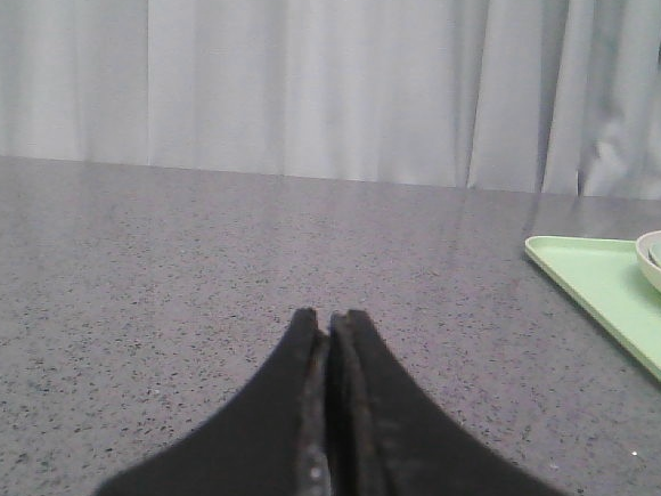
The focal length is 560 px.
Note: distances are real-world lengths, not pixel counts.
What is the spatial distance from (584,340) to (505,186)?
0.451 metres

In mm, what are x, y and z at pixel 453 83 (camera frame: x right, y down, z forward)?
(165, -221, 743)

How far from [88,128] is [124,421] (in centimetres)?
58.6

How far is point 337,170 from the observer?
780mm

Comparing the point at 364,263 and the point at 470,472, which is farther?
the point at 364,263

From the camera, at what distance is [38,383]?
289mm

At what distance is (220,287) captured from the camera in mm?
412

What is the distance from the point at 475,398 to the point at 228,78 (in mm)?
568

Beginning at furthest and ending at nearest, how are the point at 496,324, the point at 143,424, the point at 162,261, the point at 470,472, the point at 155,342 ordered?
the point at 162,261 → the point at 496,324 → the point at 155,342 → the point at 143,424 → the point at 470,472

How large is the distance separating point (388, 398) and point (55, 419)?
0.764ft

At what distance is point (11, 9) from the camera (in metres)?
0.698

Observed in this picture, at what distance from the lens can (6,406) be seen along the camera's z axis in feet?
0.886

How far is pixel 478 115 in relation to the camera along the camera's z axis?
2.470ft

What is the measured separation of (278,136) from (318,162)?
0.066 meters

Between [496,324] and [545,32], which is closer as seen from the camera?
[496,324]

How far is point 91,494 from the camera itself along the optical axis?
0.734 feet

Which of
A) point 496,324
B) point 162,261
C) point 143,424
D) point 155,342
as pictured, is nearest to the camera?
point 143,424

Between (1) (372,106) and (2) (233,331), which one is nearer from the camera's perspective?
(2) (233,331)

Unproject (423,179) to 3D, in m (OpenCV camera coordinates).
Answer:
(0.132, -0.097, 0.789)

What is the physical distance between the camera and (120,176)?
2.333ft

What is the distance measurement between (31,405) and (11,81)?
1.984 ft

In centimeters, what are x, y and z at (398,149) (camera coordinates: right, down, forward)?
(9.5, -13.7, 77.3)

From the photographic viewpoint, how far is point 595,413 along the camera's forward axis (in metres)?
0.297
